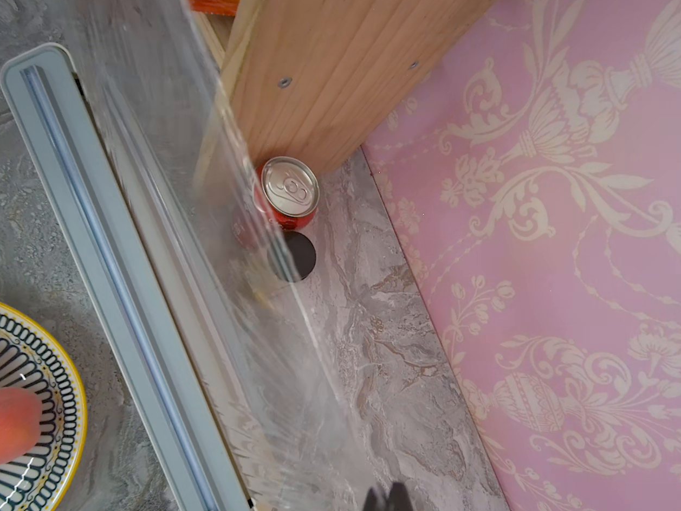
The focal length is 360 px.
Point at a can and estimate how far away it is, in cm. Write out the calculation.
Location: (290, 190)
Opposite edges: (269, 213), (307, 167)
Apparent size = sqrt((307 - 269)^2 + (213 - 167)^2) = 60 px
True size: about 5.6 cm
Distance = focal length * true size / apparent size = 360 * 5.6 / 60 = 33.6 cm
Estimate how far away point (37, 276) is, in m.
0.313
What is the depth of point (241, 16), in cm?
18.6
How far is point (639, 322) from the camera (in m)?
0.347
